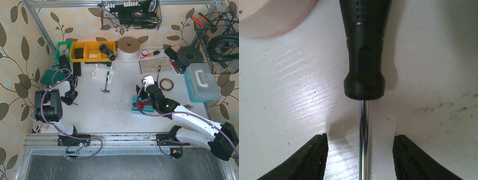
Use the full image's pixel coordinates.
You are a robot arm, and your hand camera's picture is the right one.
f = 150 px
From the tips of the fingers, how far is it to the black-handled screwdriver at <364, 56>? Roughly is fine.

about 6 centimeters

